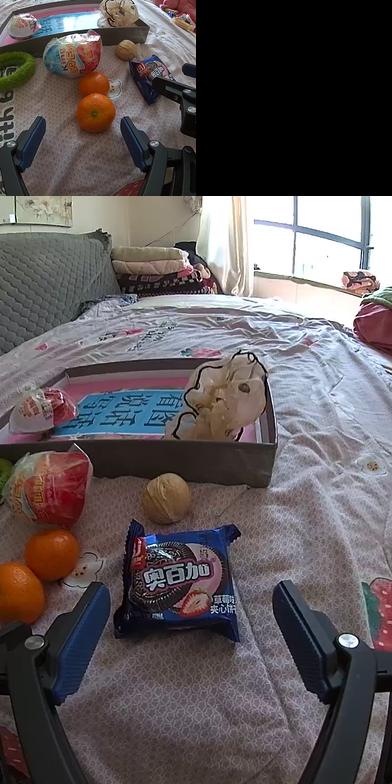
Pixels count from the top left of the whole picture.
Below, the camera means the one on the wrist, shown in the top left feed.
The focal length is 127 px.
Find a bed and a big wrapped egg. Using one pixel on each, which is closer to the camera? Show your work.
Bed: pixel (66, 159), depth ≈ 10.7 cm
Big wrapped egg: pixel (73, 56), depth ≈ 13.6 cm
Depths: 10.7 < 13.6
Closer to the camera: bed
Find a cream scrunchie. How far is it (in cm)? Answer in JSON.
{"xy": [119, 10], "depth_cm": 22.9}
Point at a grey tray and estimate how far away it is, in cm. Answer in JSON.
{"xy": [127, 34], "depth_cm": 20.7}
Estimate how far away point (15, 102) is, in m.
0.144
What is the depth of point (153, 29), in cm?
29.1
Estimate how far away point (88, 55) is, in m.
0.141
